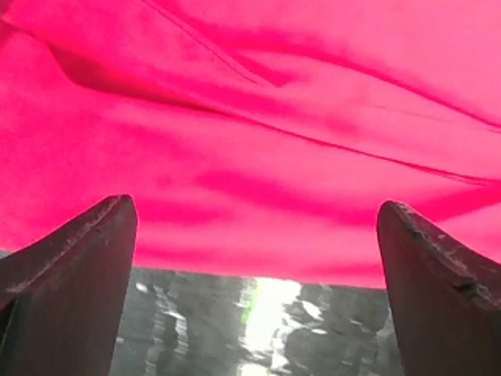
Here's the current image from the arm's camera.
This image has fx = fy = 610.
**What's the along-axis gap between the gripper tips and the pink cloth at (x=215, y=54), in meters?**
About 0.155 meters

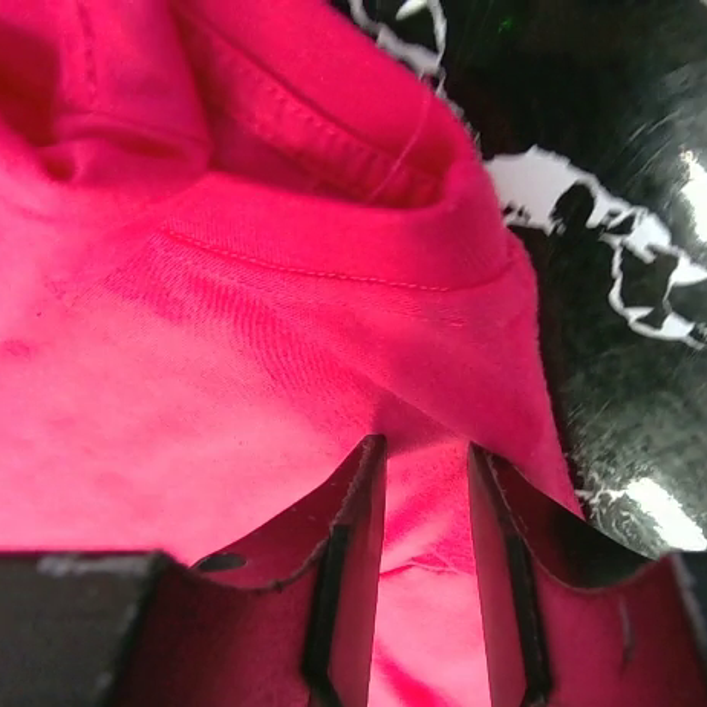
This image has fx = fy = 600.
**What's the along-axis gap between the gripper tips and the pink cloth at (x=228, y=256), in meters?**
About 0.014 meters

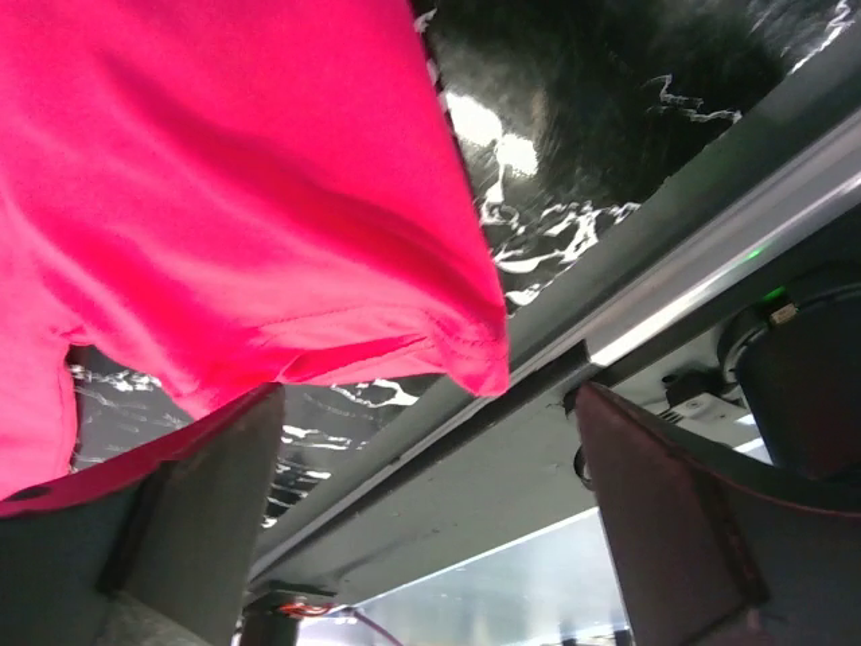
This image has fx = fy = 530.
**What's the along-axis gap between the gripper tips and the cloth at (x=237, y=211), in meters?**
About 0.044 meters

